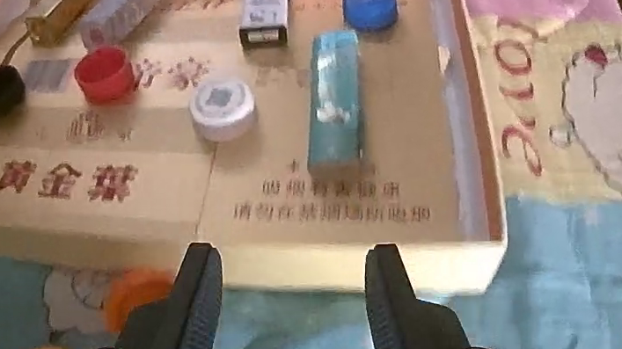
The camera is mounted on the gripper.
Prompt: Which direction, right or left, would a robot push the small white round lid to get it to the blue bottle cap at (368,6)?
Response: right

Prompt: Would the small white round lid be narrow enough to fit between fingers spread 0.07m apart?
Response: yes

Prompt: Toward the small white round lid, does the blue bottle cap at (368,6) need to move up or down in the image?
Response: down

